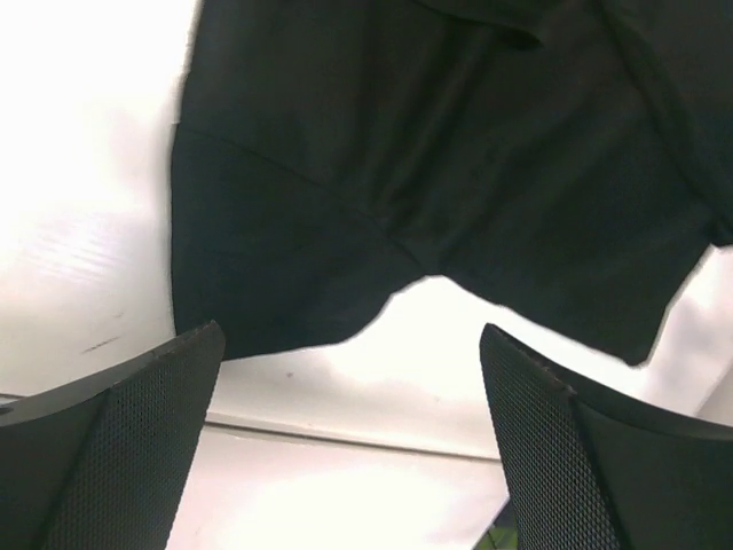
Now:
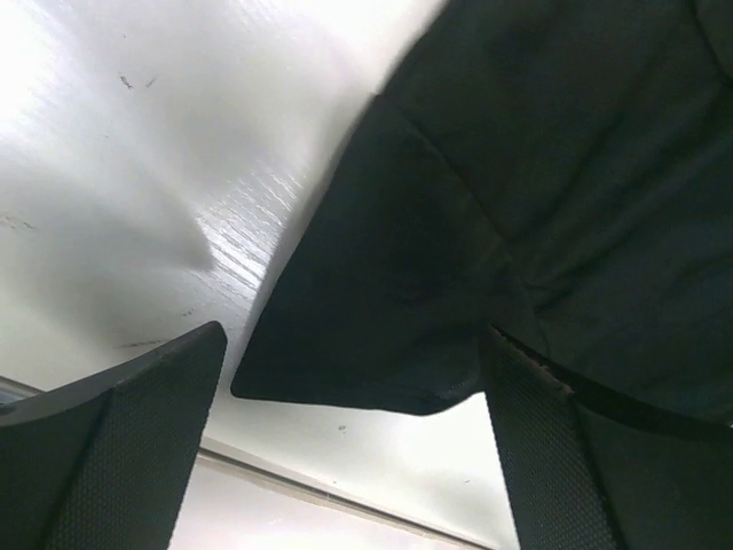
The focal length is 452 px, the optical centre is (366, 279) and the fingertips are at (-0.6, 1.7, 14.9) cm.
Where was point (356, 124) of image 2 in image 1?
[170, 148]
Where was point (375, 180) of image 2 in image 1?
[205, 181]
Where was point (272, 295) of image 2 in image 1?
[172, 282]
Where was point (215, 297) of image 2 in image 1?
[133, 296]
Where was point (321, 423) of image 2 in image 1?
[269, 374]
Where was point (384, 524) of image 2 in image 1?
[376, 453]
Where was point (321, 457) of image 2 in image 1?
[284, 404]
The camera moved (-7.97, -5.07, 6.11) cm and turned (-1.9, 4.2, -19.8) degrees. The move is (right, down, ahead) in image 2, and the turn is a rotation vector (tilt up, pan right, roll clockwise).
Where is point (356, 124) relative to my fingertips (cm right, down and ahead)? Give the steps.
Match in image 1: (170, 148)
Lens distortion: small
With the camera's turn undone = (170, 148) rotated by (1.9, -4.2, 19.8) degrees = (189, 60)
Disparity in x = 189 − 356 = -167 px
Pixels from centre = 189 − 366 = -177 px
Depth = (focal length × move right − pixels from centre × move ahead) ÷ disparity = (452 × (-7.97) − (-177) × 6.11) ÷ (-167) = (-3602.44 − (-1081.47)) ÷ (-167) = -2520.97 ÷ (-167) = 15.1 cm
Right of the camera = (x − centre x) × depth ÷ focal length = (356 − 366) × 15.1 ÷ 452 = -0.3 cm
Down from the camera = (y − centre y) × depth ÷ focal length = (124 − 279) × 15.1 ÷ 452 = -5.2 cm
Offset = (right, down, depth) − fingertips = (-0.3, -5.2, 15.1) − (-0.6, 1.7, 14.9) = (0.3, -6.9, 0.2) cm
Between the fingers? no
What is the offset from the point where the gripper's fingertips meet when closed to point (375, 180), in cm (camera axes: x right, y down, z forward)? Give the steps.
Match in image 1: (205, 181)
Lens distortion: small
With the camera's turn undone = (205, 181) rotated by (1.9, -4.2, 19.8) degrees = (213, 106)
Disparity in x = 213 − 375 = -162 px
Pixels from centre = 213 − 366 = -153 px
Depth = (focal length × move right − pixels from centre × move ahead) ÷ disparity = (452 × (-7.97) − (-153) × 6.11) ÷ (-162) = (-3602.44 − (-934.83)) ÷ (-162) = -2667.61 ÷ (-162) = 16.5 cm
Right of the camera = (x − centre x) × depth ÷ focal length = (375 − 366) × 16.5 ÷ 452 = 0.3 cm
Down from the camera = (y − centre y) × depth ÷ focal length = (180 − 279) × 16.5 ÷ 452 = -3.6 cm
Offset = (right, down, depth) − fingertips = (0.3, -3.6, 16.5) − (-0.6, 1.7, 14.9) = (0.9, -5.3, 1.6) cm
Between the fingers? no
